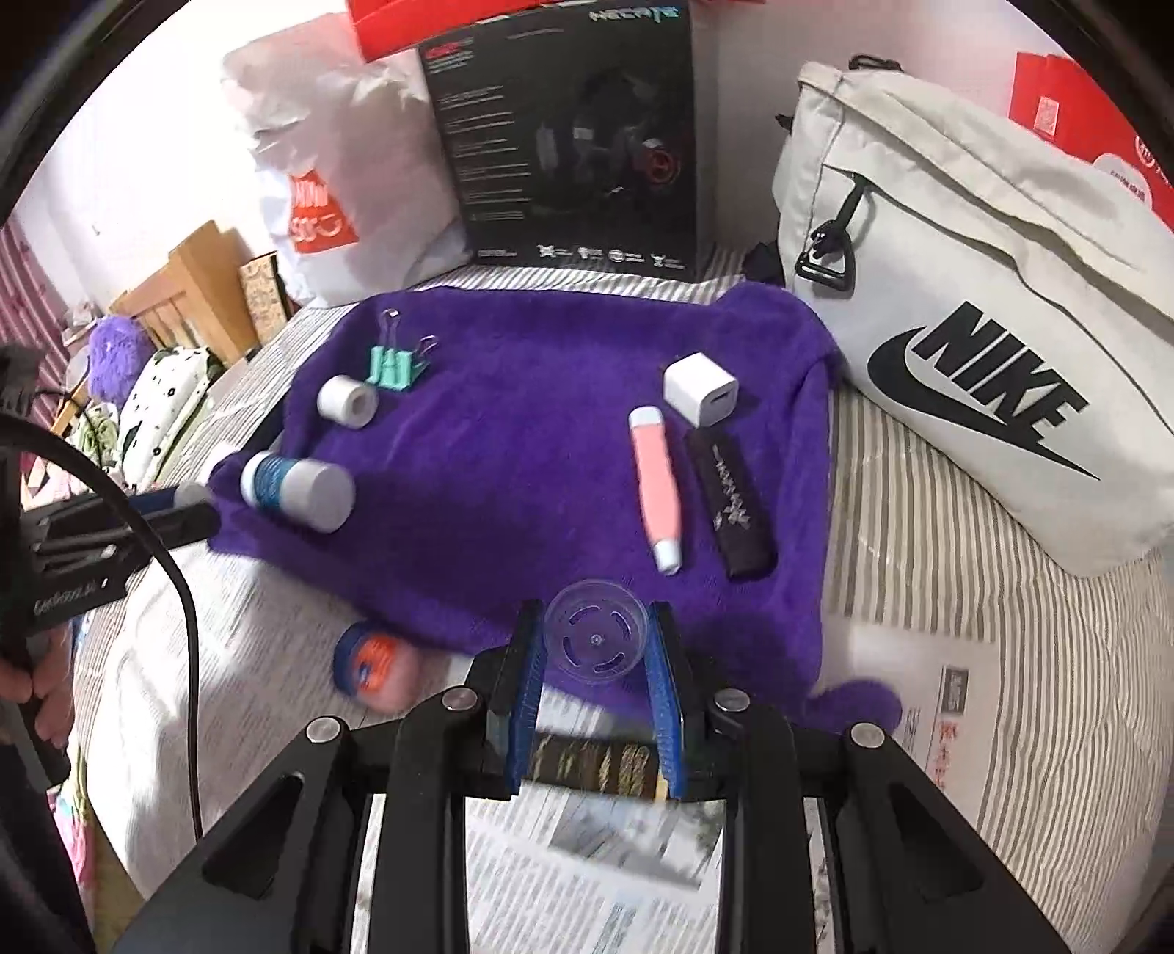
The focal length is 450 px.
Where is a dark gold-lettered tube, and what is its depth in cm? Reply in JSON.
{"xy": [595, 764], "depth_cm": 14.5}
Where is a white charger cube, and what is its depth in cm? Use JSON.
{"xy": [699, 390], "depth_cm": 21.4}
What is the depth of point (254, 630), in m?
0.20
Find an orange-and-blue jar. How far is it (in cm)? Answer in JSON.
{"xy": [371, 665], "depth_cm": 16.3}
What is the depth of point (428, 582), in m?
0.20
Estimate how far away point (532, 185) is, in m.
0.29
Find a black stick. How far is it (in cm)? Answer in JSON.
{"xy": [731, 503], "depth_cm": 19.1}
